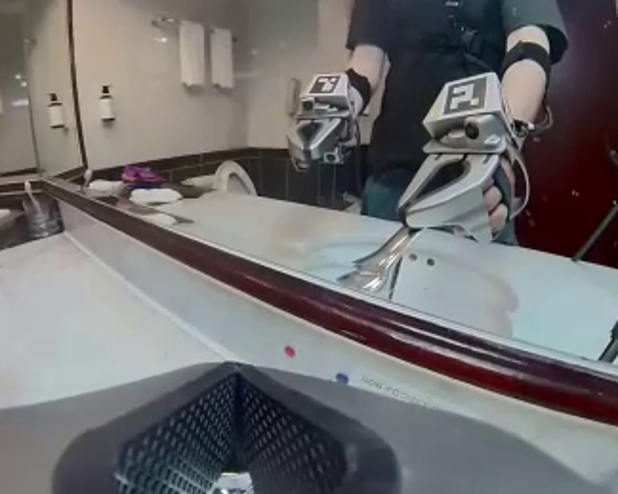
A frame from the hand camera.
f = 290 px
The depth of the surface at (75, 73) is 87.0 centimetres.
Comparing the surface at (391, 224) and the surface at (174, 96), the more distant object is the surface at (174, 96).
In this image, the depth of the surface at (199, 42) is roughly 129.1 centimetres.
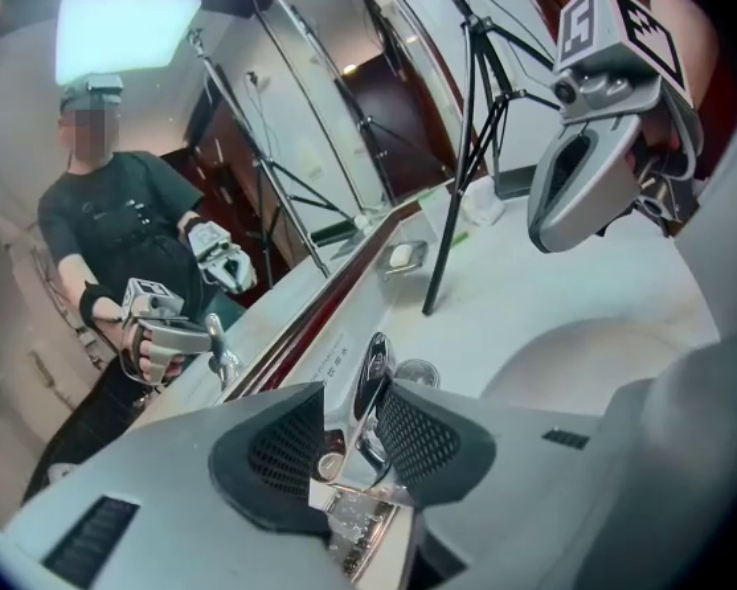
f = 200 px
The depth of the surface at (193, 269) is 51.5 centimetres.
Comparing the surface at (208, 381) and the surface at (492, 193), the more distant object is the surface at (492, 193).
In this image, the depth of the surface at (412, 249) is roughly 35.1 centimetres.
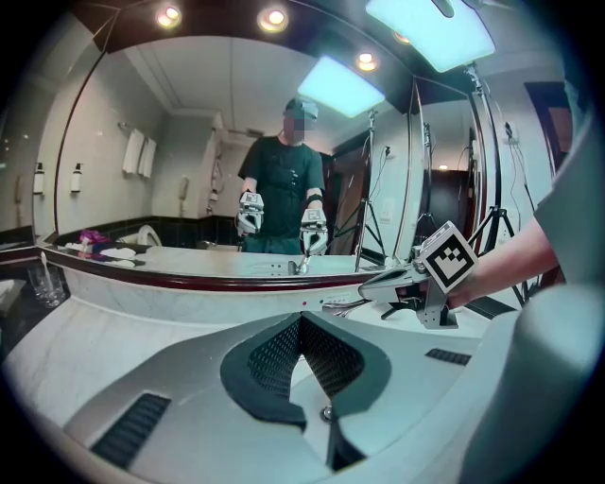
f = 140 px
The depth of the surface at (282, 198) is 84.9 centimetres.
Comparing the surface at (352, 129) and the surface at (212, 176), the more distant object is the surface at (212, 176).
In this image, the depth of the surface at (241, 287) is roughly 29.2 centimetres.
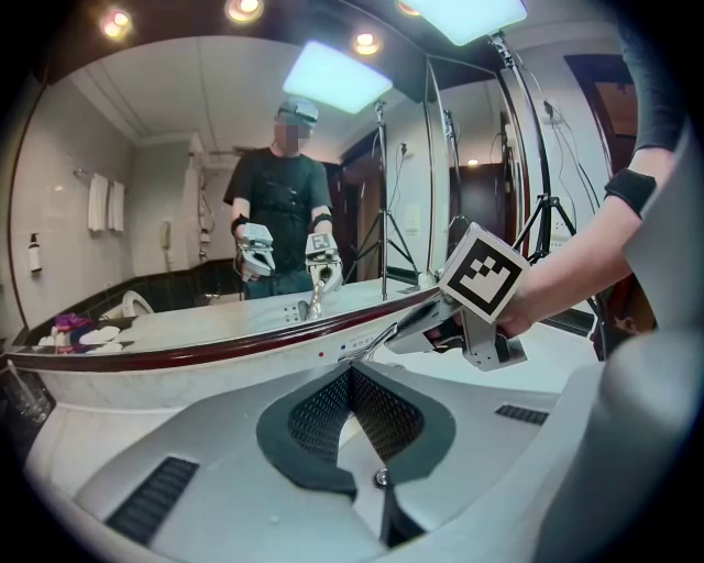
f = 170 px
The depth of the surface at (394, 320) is 42.7 centimetres.
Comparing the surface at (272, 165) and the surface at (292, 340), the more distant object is the surface at (272, 165).
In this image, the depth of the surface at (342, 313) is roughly 34.6 centimetres.
